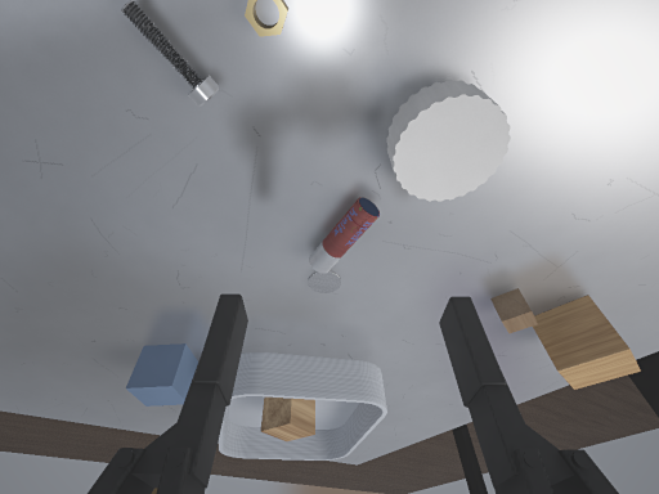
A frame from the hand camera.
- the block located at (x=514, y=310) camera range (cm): 21.9
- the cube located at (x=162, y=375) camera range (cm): 24.5
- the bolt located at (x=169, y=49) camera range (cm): 11.5
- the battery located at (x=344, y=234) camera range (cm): 16.9
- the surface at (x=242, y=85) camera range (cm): 13.0
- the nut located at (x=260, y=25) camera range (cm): 11.2
